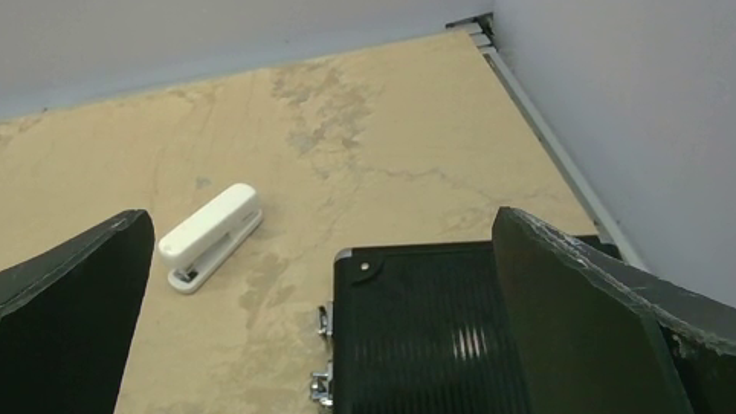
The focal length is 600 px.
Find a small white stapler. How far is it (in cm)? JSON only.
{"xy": [196, 248], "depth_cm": 49.1}
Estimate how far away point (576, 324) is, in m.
0.10
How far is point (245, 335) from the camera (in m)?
0.47
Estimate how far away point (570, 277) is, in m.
0.10
